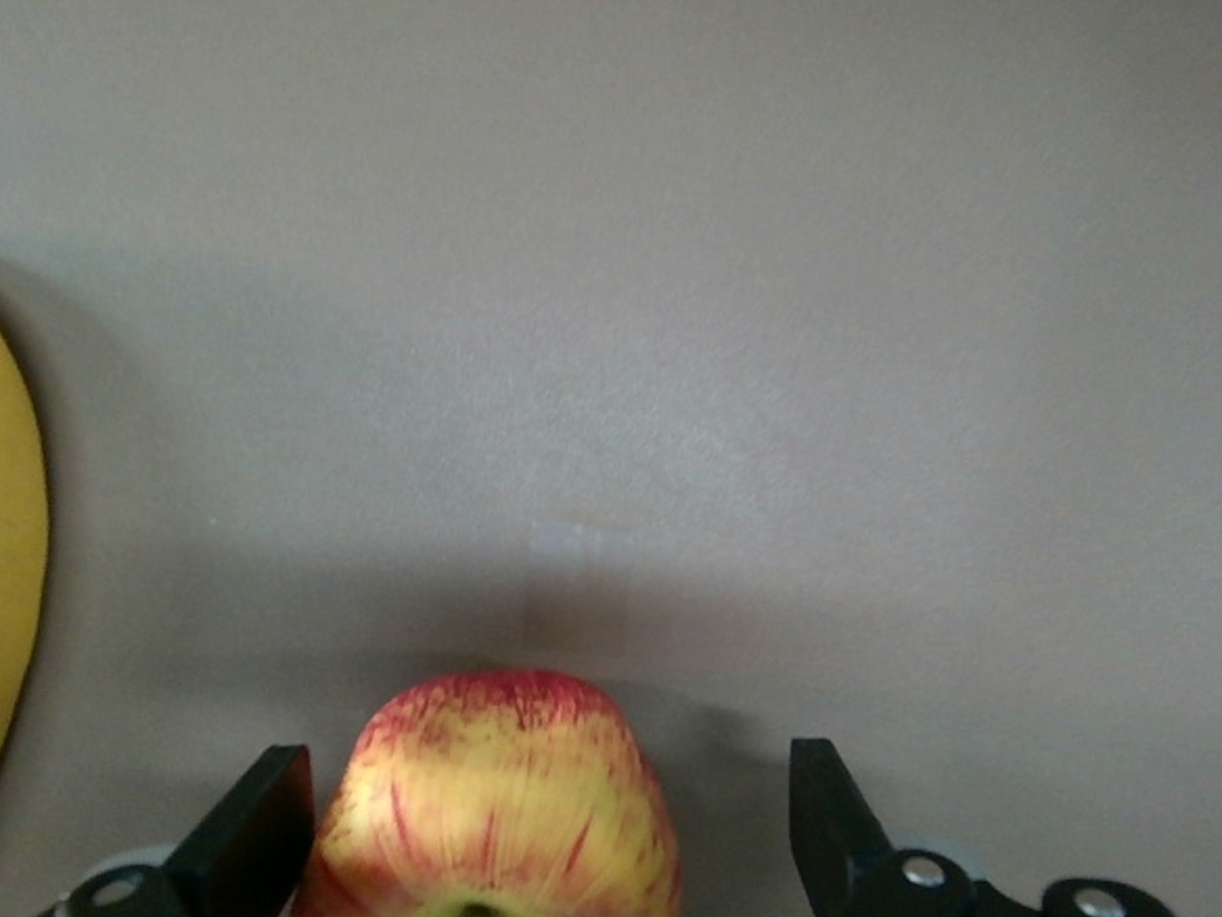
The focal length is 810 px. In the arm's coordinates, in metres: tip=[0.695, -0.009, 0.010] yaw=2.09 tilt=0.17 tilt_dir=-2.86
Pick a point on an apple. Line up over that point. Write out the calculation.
Apple: at (496, 817)
Where the gripper would land: (556, 761)
Offset right in the image ≈ -0.008 m
Offset up in the image ≈ 0.001 m
Image right, in the arm's axes = (cos(yaw), sin(yaw)) = (cos(2.09), sin(2.09)) = (-0.496, 0.868)
Image up, in the arm's axes = (-sin(yaw), cos(yaw)) = (-0.868, -0.496)
Move = offset right * image right + offset up * image up = -0.008 * (-0.496, 0.868) + 0.001 * (-0.868, -0.496) = (0.003, -0.007) m
Goal = tip + move = (0.695, -0.009) + (0.003, -0.007) = (0.698, -0.016) m
Length of the move = sqrt(0.003^2 + (-0.007)^2) = 0.008 m
Already lined up (within 0.02 m)? 0.008 < 0.02, so yes
